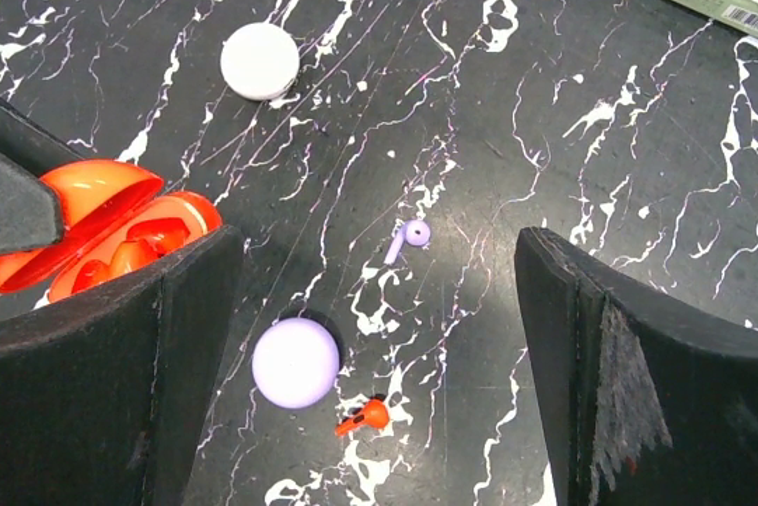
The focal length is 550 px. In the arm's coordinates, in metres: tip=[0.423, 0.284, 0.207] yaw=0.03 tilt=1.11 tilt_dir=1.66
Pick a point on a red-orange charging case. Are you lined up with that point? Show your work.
Red-orange charging case: at (122, 229)
Spot straight below the gripper: (425, 271)
Offset right in the image ~ -0.067 m
Offset up in the image ~ 0.002 m
Image right, in the arm's axes = (cos(yaw), sin(yaw)) = (cos(0.03), sin(0.03)) = (1.000, 0.030)
Image up, in the arm's axes = (-sin(yaw), cos(yaw)) = (-0.030, 1.000)
Move = offset right * image right + offset up * image up = -0.067 * (1.000, 0.030) + 0.002 * (-0.030, 1.000) = (-0.067, 0.000) m
Goal = tip + move = (0.423, 0.284) + (-0.067, 0.000) = (0.356, 0.284) m
Length of the move = sqrt((-0.067)**2 + 0.000**2) = 0.067 m
Lined up (within 0.02 m)? 0.067 >= 0.02, so no
